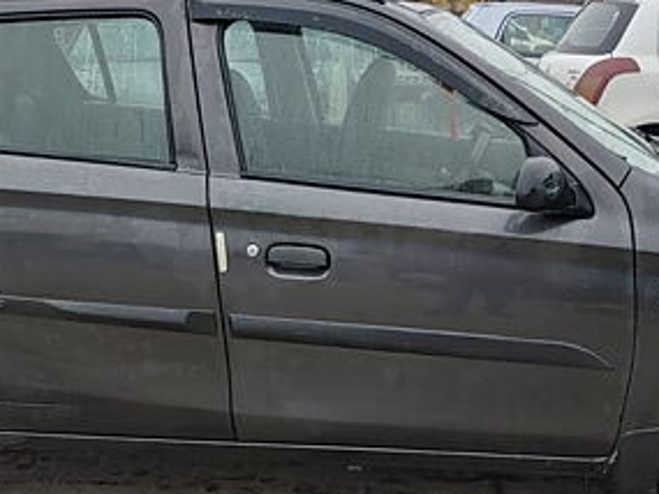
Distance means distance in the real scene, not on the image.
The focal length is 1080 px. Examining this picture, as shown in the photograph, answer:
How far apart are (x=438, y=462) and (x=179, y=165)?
1226 millimetres

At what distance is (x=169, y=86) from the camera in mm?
3378

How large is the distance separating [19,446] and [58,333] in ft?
1.52

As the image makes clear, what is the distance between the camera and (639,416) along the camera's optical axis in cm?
323

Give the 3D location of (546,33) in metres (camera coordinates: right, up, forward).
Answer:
(2.48, 2.43, 12.22)

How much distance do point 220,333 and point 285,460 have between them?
1.60 ft

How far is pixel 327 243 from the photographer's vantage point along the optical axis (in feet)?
10.5

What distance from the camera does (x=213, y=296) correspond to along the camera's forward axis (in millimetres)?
3287

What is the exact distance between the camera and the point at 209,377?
11.1 feet

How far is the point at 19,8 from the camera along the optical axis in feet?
11.5

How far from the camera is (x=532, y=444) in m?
3.29

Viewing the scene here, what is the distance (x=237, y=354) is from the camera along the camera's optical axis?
10.9 ft

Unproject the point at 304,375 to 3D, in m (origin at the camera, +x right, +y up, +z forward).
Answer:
(-0.08, -0.39, 3.31)

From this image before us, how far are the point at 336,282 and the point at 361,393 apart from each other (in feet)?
1.20

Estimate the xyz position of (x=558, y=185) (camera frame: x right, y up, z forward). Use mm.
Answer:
(661, 177, 3095)

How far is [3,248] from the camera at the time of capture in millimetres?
3378

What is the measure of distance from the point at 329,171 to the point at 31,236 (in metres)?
0.95

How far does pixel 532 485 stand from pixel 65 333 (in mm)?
1768
